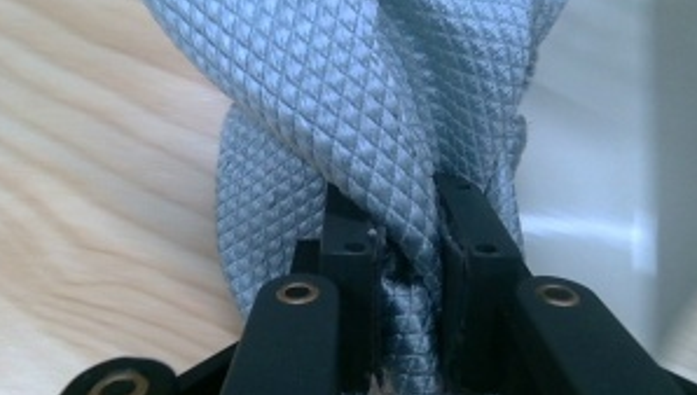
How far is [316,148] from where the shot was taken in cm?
8.4

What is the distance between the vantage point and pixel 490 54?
0.295 feet

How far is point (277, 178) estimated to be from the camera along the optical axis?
9.8 centimetres

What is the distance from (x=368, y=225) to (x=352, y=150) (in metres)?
0.013

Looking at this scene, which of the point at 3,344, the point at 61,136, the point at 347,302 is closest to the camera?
the point at 347,302

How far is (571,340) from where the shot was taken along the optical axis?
0.204ft

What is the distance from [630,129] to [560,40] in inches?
1.40

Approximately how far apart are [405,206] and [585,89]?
94 millimetres

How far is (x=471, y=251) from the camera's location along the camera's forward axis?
7.7cm

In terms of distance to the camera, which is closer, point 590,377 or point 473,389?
point 590,377

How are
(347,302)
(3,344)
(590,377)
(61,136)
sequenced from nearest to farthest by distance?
1. (590,377)
2. (347,302)
3. (3,344)
4. (61,136)

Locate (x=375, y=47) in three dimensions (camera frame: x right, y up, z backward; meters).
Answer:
(0.004, 0.024, -0.083)

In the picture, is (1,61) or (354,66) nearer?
(354,66)

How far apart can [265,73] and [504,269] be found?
4.9 cm

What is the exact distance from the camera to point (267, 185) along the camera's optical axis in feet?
0.323

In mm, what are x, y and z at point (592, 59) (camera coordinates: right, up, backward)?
(75, 42, -155)

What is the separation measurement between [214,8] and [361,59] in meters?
0.025

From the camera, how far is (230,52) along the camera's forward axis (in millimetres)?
83

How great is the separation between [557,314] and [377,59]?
0.047 meters

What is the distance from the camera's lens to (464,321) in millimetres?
78

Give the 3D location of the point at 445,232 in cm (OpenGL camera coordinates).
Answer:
(1.7, -0.6, -8.7)

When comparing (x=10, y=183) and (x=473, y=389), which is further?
(x=10, y=183)

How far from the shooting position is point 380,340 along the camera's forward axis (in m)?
0.086
